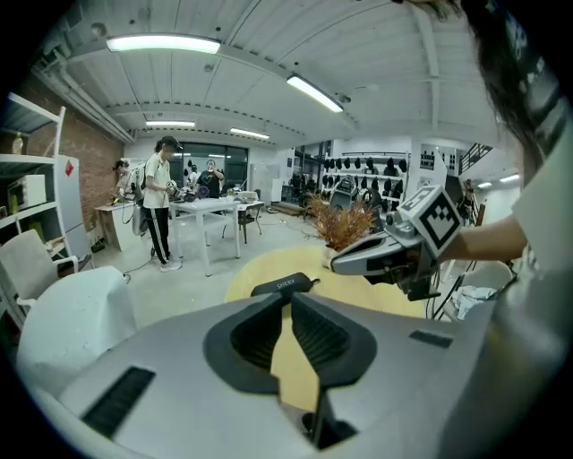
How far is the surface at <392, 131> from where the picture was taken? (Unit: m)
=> 2.352 metres
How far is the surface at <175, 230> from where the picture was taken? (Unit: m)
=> 1.489 metres
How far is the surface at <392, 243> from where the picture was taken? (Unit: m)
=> 0.155 metres
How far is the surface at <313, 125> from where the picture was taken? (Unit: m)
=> 3.256 metres
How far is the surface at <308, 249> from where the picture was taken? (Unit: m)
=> 0.594 metres
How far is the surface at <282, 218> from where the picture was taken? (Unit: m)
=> 4.145 metres
